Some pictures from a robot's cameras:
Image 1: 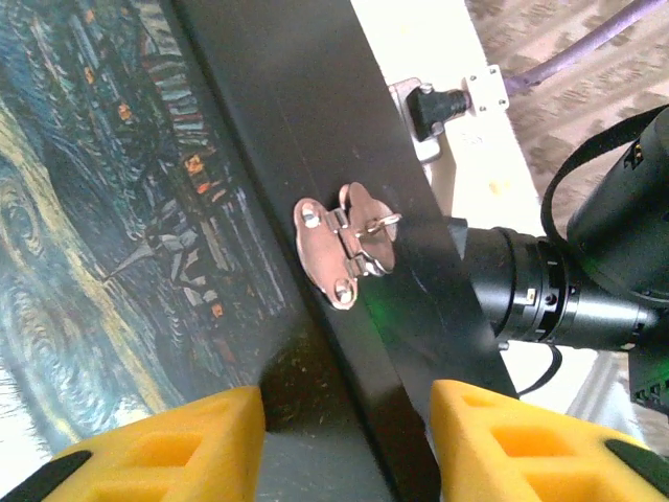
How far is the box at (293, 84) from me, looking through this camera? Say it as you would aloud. three inches
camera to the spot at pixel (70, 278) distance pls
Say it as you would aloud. five inches
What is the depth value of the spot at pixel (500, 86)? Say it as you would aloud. seven inches
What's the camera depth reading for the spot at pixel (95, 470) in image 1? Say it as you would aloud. two inches
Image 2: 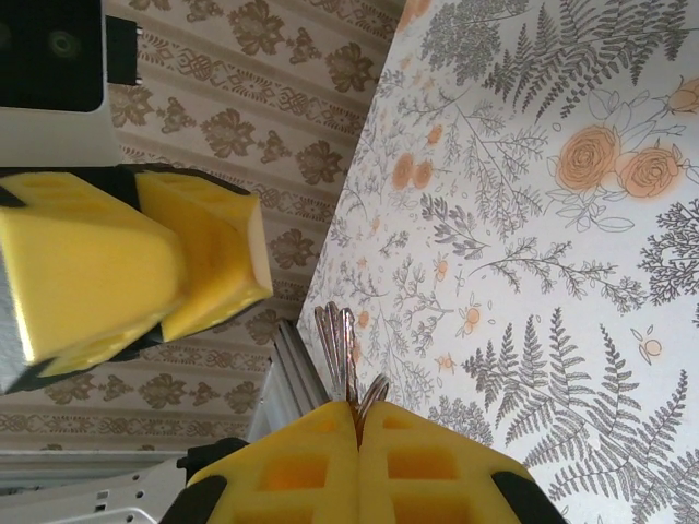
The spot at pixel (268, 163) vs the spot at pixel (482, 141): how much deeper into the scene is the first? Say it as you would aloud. eleven inches
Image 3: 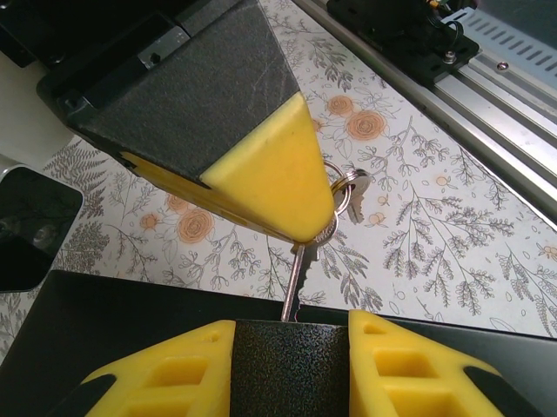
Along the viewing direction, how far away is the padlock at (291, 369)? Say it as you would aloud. three inches
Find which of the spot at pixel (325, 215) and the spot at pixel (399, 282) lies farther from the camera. the spot at pixel (399, 282)
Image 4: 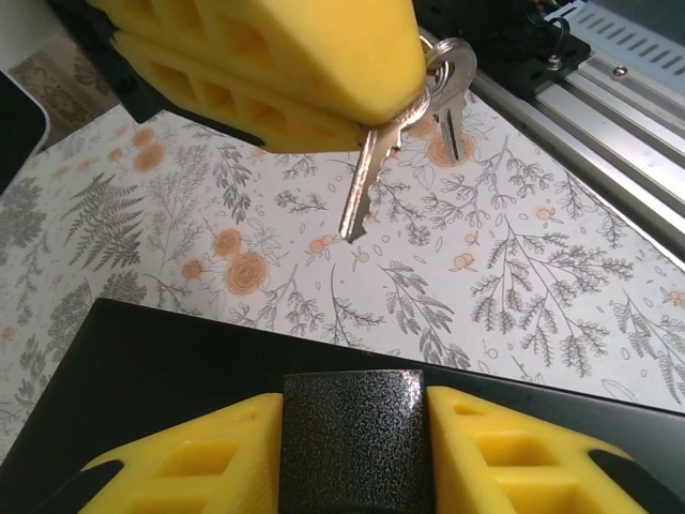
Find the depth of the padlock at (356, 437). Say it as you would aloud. three inches
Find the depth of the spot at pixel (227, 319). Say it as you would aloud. thirteen inches
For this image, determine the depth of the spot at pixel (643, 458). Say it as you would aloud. four inches
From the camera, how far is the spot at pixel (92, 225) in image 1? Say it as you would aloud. four inches
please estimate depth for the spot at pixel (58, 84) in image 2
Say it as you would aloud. five inches
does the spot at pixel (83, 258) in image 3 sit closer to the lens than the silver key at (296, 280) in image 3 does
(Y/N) N
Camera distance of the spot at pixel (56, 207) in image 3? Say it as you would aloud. five inches
